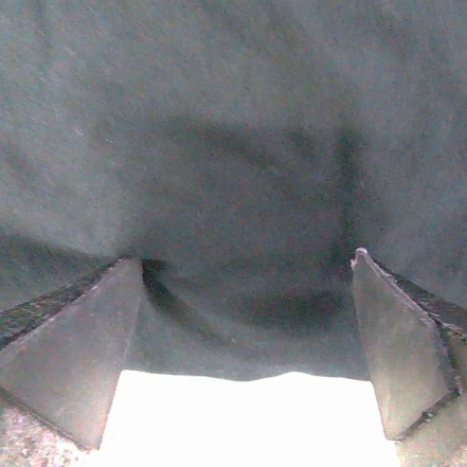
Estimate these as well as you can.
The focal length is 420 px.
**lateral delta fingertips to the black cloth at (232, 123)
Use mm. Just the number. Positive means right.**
-4

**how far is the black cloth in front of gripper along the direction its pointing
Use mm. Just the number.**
29

